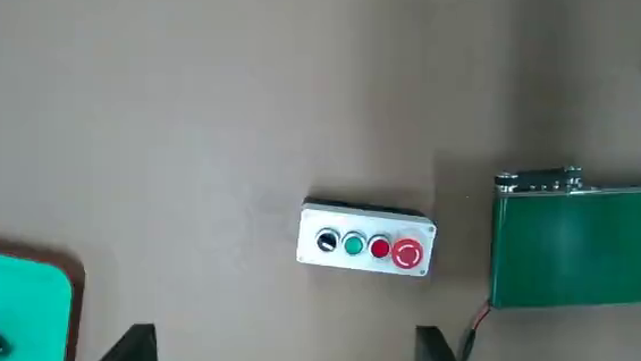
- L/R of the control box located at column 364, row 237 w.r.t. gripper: right
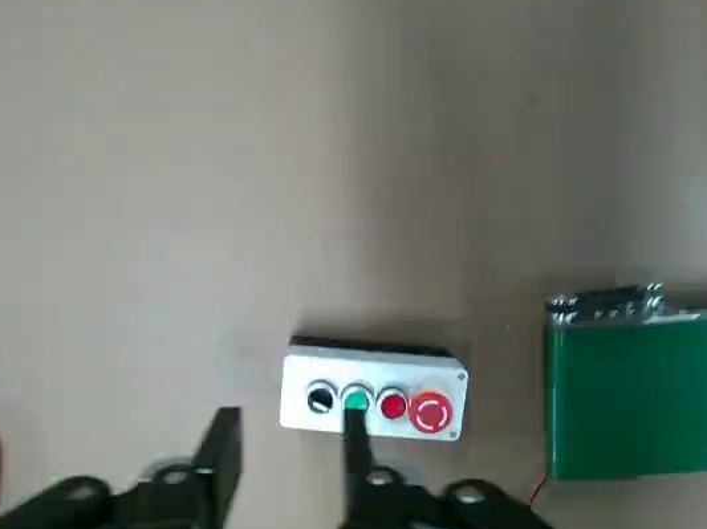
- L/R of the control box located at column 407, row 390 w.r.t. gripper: right
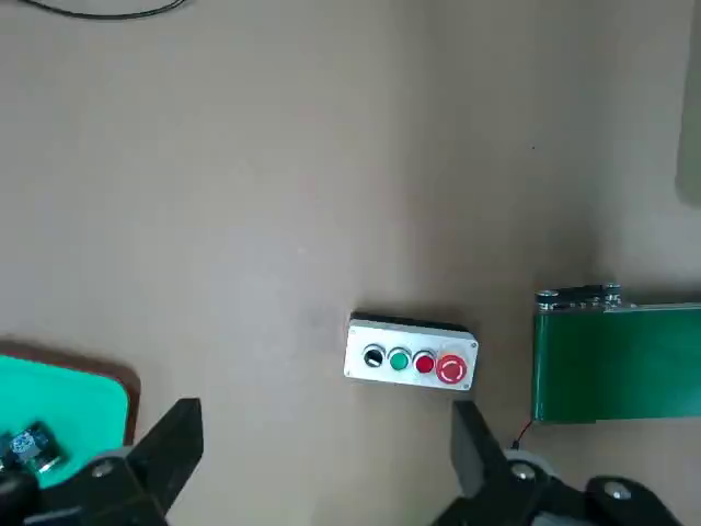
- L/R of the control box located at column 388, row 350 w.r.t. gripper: right
